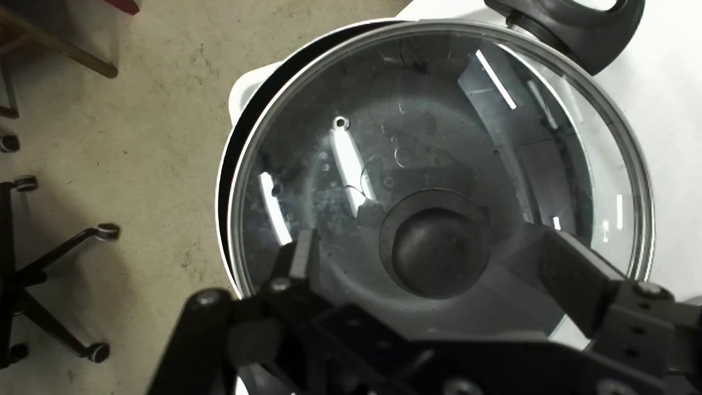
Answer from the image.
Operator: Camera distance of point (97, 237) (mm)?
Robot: 1387 mm
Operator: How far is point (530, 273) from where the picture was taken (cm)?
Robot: 22.0 cm
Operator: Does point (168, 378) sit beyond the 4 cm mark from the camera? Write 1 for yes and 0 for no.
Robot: 1
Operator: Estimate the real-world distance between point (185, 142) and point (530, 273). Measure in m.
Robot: 1.293 m
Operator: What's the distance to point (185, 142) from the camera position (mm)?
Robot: 1319 mm
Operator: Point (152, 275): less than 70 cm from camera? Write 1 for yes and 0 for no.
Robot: 0
